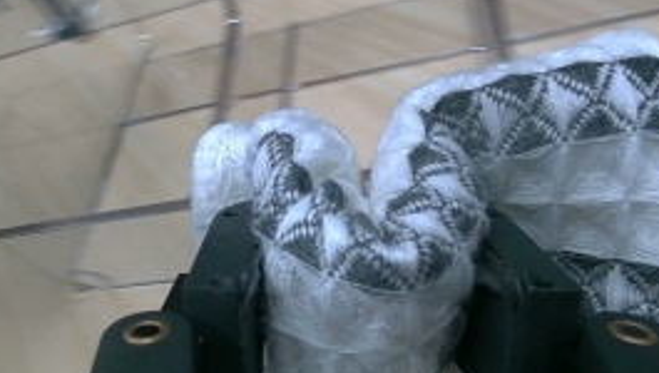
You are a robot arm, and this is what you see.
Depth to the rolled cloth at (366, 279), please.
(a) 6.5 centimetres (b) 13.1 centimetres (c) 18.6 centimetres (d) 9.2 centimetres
(a)
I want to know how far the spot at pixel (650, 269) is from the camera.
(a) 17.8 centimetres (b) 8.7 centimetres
(b)
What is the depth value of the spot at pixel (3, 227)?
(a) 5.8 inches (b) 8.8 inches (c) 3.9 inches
(b)
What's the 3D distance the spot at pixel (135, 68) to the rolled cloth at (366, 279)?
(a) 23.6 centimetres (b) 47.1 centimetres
(a)
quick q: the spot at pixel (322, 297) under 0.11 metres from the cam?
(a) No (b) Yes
(b)
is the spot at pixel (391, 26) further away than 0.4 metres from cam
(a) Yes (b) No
(b)
